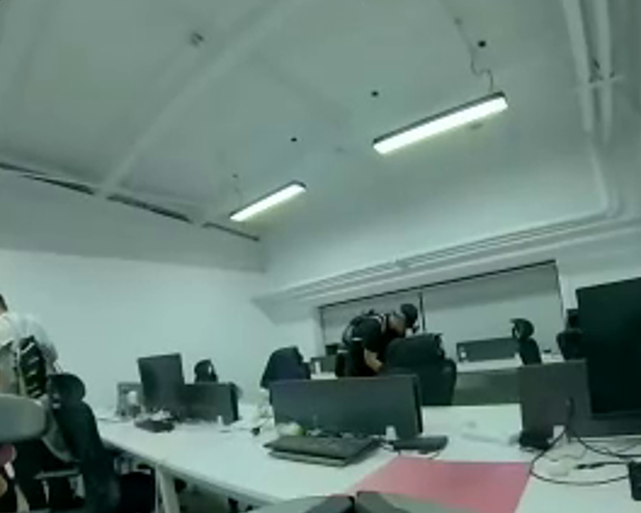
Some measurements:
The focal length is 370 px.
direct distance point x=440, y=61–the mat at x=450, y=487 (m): 3.23
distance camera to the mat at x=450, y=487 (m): 0.77
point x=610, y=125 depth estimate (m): 2.73
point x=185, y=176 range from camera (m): 4.59
